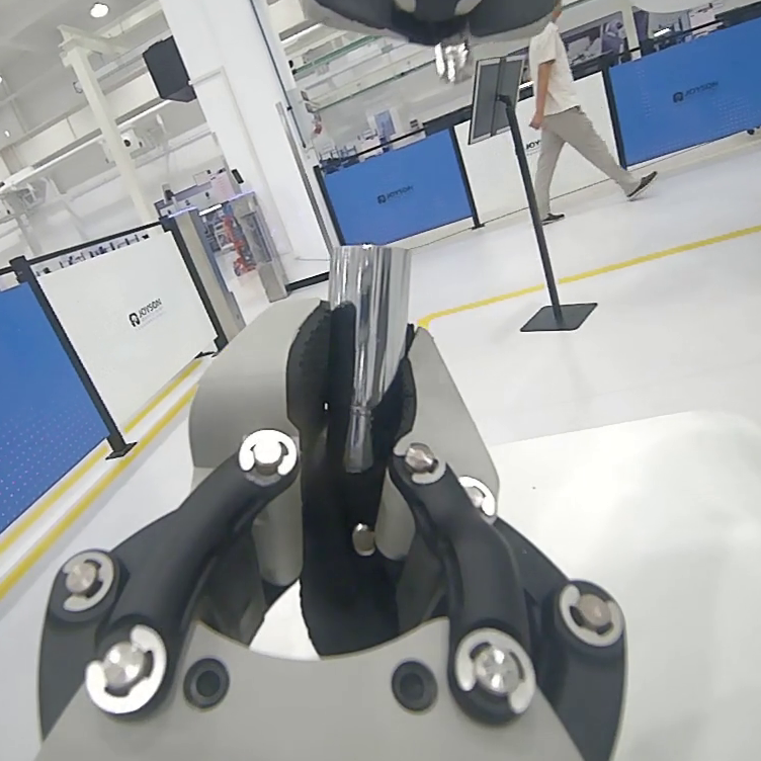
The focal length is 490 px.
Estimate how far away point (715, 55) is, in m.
4.03
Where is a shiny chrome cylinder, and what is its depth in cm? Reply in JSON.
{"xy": [366, 277], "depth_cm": 10.5}
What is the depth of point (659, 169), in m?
4.31
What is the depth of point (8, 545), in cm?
216.1
